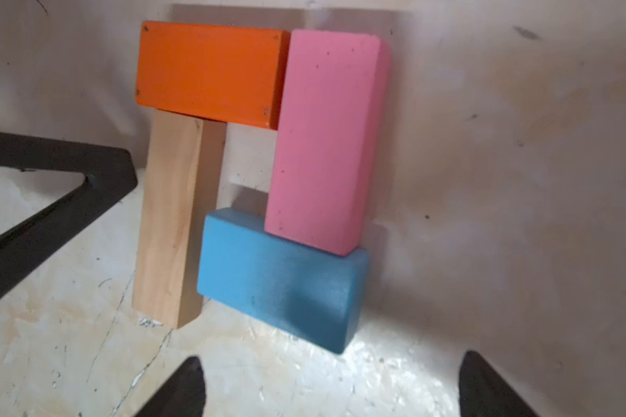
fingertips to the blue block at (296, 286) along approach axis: 2.4 cm.
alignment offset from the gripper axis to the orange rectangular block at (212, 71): Left: 4.0 cm, up: 6.5 cm.
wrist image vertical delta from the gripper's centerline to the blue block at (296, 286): Up: 0.9 cm.
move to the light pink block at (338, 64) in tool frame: Right: 0.3 cm, up: 6.9 cm, forward: 4.3 cm.
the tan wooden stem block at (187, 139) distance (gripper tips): 8.9 cm.
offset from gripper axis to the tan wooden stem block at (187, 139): Left: 5.2 cm, up: 4.2 cm.
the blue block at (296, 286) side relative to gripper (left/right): Left.
